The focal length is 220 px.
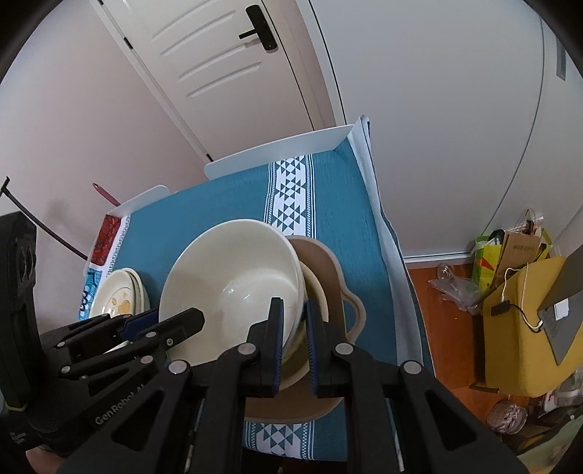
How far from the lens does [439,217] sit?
2.010 ft

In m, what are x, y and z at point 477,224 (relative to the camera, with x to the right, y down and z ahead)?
(0.649, -0.077, 0.582)

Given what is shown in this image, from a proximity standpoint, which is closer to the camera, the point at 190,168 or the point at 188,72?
the point at 188,72

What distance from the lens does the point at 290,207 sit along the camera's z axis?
292 mm

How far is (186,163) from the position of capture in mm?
1349

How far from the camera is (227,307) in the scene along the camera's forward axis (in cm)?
16.7

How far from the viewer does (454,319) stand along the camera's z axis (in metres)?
0.689

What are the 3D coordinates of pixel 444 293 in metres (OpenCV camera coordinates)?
(0.624, 0.194, 0.748)

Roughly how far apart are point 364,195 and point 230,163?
233mm

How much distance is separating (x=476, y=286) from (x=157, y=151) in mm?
1738

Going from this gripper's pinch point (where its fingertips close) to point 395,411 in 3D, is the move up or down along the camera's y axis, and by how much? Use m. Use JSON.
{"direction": "down", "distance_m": 0.022}

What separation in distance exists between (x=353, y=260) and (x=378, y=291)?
1.69 inches

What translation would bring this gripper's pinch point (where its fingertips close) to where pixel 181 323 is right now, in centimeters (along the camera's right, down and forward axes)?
(-7.5, 1.6, 0.3)

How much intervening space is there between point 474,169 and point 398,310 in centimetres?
52.4

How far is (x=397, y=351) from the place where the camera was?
16.5 cm

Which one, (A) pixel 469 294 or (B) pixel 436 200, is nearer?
(B) pixel 436 200

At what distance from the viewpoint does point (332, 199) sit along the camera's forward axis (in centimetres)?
27.5

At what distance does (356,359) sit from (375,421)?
0.027 meters

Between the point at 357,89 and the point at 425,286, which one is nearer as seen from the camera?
the point at 357,89

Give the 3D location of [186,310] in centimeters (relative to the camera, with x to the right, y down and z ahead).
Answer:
(-7.3, 4.5, 14.1)

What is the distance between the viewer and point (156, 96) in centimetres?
100.6

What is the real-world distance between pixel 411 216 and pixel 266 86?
3.370ft

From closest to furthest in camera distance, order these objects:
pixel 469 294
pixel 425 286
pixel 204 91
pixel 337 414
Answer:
pixel 337 414 < pixel 469 294 < pixel 425 286 < pixel 204 91

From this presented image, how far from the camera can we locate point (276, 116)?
3.967 ft

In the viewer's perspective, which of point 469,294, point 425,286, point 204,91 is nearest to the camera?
point 469,294

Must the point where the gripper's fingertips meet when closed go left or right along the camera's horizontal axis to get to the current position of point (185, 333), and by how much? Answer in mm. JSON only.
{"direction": "left", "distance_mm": 73}

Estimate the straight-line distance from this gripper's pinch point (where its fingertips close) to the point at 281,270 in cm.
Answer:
3.5
